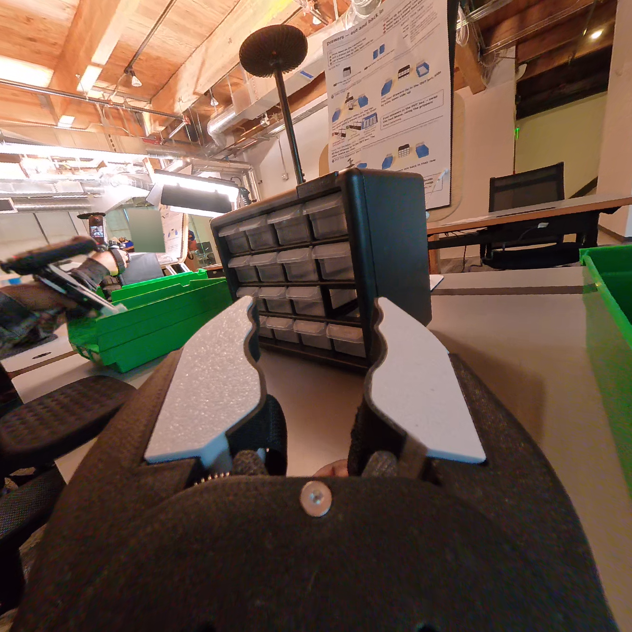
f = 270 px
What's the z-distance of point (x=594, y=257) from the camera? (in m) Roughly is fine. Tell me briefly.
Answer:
Point (x=594, y=257) appears at a camera distance of 0.26 m.
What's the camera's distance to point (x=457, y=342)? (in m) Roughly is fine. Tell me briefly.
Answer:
Relative to the camera, point (x=457, y=342) sits at a depth of 0.34 m.
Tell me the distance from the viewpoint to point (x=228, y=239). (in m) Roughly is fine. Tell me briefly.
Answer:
The estimated depth of point (x=228, y=239) from the camera is 0.40 m.
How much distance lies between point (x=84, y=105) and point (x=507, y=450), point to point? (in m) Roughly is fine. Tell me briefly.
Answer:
The actual distance between point (x=84, y=105) and point (x=507, y=450) is close to 5.94 m.
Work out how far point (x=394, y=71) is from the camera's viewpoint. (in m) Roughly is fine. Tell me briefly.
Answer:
Point (x=394, y=71) appears at a camera distance of 0.55 m.
